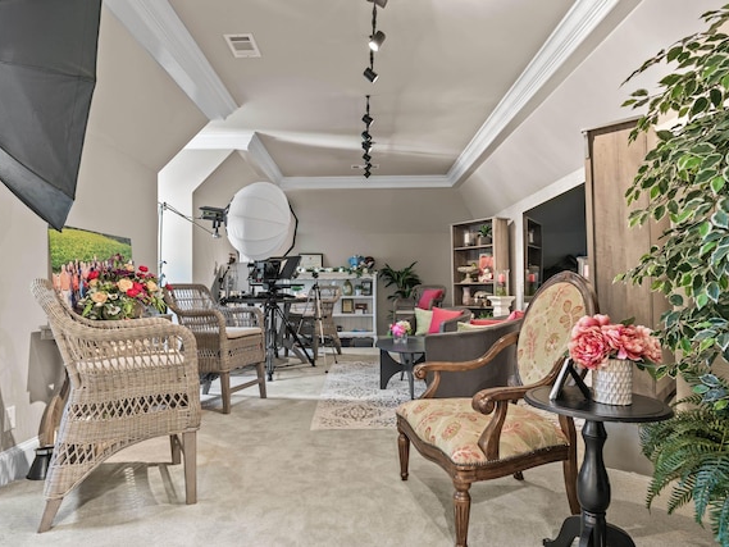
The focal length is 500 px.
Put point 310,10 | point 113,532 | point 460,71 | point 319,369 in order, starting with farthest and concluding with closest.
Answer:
point 319,369, point 460,71, point 310,10, point 113,532

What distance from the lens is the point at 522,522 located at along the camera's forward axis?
193 cm

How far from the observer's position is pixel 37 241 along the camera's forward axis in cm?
253

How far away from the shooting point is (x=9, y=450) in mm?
2293

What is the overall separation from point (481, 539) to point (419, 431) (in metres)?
0.43

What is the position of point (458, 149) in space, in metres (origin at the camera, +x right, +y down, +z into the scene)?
(1.13, -1.51, 6.07)

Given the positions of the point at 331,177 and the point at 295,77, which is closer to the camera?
the point at 295,77

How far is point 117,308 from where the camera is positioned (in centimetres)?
254

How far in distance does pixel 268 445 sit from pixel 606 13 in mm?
3055

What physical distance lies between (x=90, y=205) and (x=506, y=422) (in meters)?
2.78

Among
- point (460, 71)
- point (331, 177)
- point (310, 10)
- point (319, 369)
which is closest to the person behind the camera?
point (310, 10)

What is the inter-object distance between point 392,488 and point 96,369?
4.44 ft

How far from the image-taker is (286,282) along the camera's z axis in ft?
24.7

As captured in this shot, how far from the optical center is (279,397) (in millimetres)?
4059

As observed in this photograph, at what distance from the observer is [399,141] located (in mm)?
5733

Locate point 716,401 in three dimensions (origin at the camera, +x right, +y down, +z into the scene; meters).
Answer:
(1.00, 0.36, 1.44)

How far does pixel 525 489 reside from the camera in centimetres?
224

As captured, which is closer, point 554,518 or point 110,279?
point 554,518

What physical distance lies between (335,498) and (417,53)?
115 inches

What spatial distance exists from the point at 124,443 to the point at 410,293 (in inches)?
258

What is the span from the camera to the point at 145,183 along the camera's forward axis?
3.95 metres

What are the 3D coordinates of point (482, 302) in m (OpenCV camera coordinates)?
(1.57, 0.39, 6.70)

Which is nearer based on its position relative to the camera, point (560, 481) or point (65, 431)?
point (65, 431)
